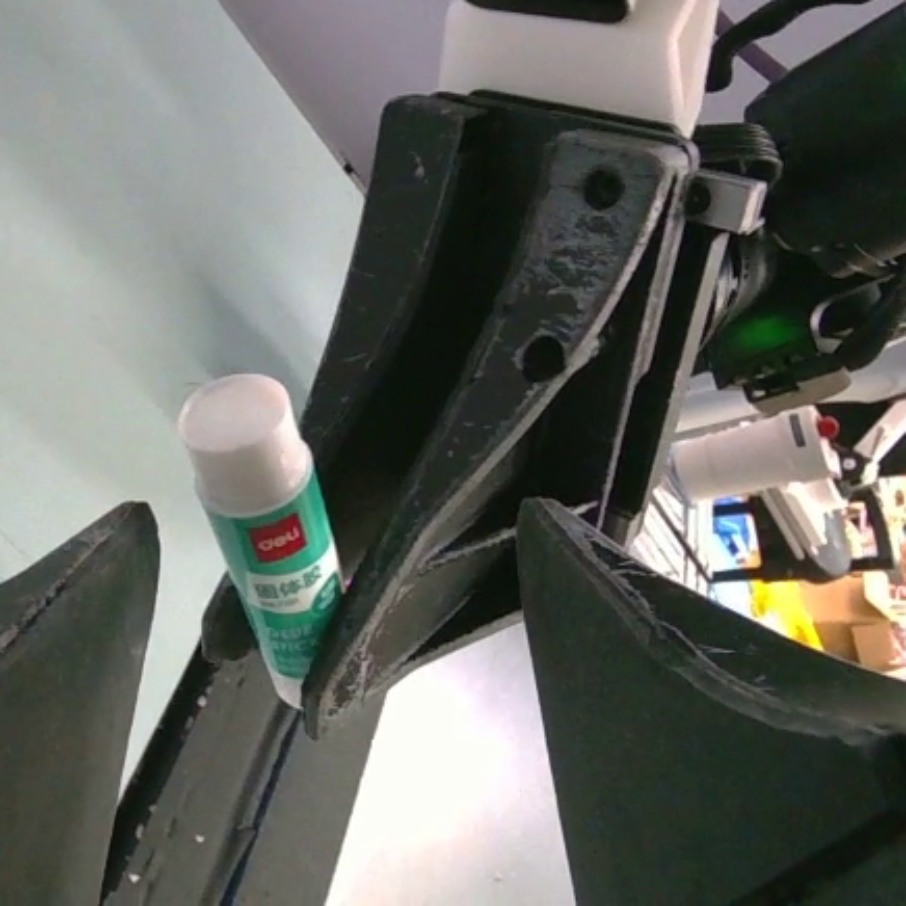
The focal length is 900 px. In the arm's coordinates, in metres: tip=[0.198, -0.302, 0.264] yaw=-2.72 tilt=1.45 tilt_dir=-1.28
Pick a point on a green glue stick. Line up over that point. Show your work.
Green glue stick: pixel (256, 481)
Spot straight below the gripper: (320, 527)
Gap right in the picture ≈ -0.018 m
Gap up in the picture ≈ 0.001 m
Picture right, in the arm's axes = (cos(yaw), sin(yaw)) = (cos(-2.72), sin(-2.72)) = (-0.912, -0.409)
Picture up, in the arm's axes = (-sin(yaw), cos(yaw)) = (0.409, -0.912)
Move = gap right × picture right + gap up × picture up = -0.018 × (-0.912, -0.409) + 0.001 × (0.409, -0.912) = (0.017, 0.006) m
Target = tip + move = (0.198, -0.302) + (0.017, 0.006) = (0.215, -0.296) m
Length of the move = √(0.017² + 0.006²) = 0.018 m
Lined up already (within 0.02 m)? 0.018 < 0.02, so yes
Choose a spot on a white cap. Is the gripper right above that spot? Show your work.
White cap: pixel (237, 416)
Spot straight below the gripper: (320, 527)
Gap right in the picture ≈ -0.024 m
Gap up in the picture ≈ 0.010 m
Picture right, in the arm's axes = (cos(yaw), sin(yaw)) = (cos(-2.72), sin(-2.72)) = (-0.912, -0.409)
Picture up, in the arm's axes = (-sin(yaw), cos(yaw)) = (0.409, -0.912)
Move = gap right × picture right + gap up × picture up = -0.024 × (-0.912, -0.409) + 0.010 × (0.409, -0.912) = (0.026, 0.001) m
Target = tip + move = (0.198, -0.302) + (0.026, 0.001) = (0.224, -0.301) m
Length of the move = √(0.026² + 0.001²) = 0.026 m
Lined up (within 0.02 m)? 0.026 ≥ 0.02, so no
